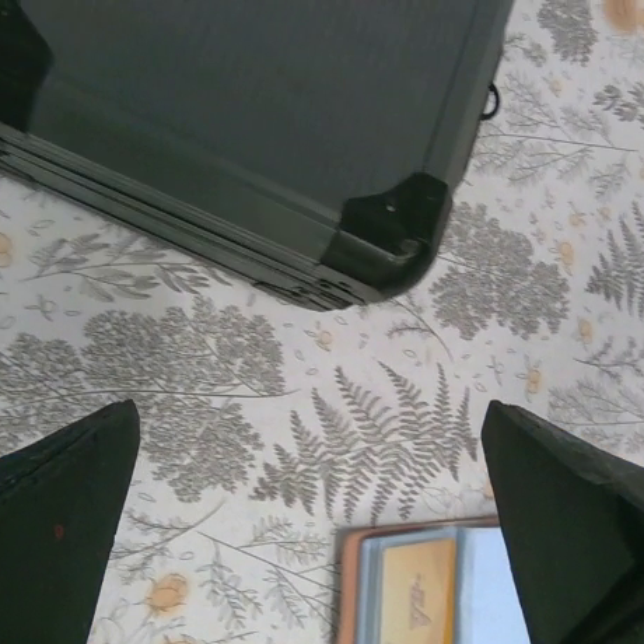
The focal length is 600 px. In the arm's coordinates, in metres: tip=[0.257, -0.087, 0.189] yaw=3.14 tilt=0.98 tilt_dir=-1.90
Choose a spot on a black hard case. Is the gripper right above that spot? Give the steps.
Black hard case: pixel (252, 125)
Spot straight below the gripper: (167, 389)
Offset right in the picture ≈ 0.008 m
Offset up in the picture ≈ 0.101 m
Picture right, in the arm's axes = (cos(yaw), sin(yaw)) = (cos(3.14), sin(3.14)) = (-1.000, 0.002)
Picture up, in the arm's axes = (-sin(yaw), cos(yaw)) = (-0.002, -1.000)
Move = offset right · picture right + offset up · picture up = 0.008 · (-1.000, 0.002) + 0.101 · (-0.002, -1.000) = (-0.008, -0.101) m
Target = tip + move = (0.257, -0.087) + (-0.008, -0.101) = (0.249, -0.188) m
Length of the move = √((-0.008)² + (-0.101)²) = 0.101 m
Lined up (within 0.02 m)? 0.101 ≥ 0.02, so no
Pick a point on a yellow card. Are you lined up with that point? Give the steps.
Yellow card: pixel (422, 563)
Spot straight below the gripper: (167, 389)
Offset right in the picture ≈ 0.149 m
Offset up in the picture ≈ -0.107 m
Picture right, in the arm's axes = (cos(yaw), sin(yaw)) = (cos(3.14), sin(3.14)) = (-1.000, 0.002)
Picture up, in the arm's axes = (-sin(yaw), cos(yaw)) = (-0.002, -1.000)
Move = offset right · picture right + offset up · picture up = 0.149 · (-1.000, 0.002) + (-0.107) · (-0.002, -1.000) = (-0.149, 0.107) m
Target = tip + move = (0.257, -0.087) + (-0.149, 0.107) = (0.108, 0.020) m
Length of the move = √((-0.149)² + 0.107²) = 0.183 m
Lined up (within 0.02 m)? 0.183 ≥ 0.02, so no
